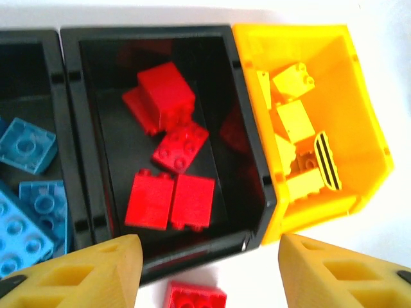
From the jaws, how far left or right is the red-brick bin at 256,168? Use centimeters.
3.3 cm to the right.
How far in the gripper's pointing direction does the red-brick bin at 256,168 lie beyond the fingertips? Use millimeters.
Approx. 89 mm.
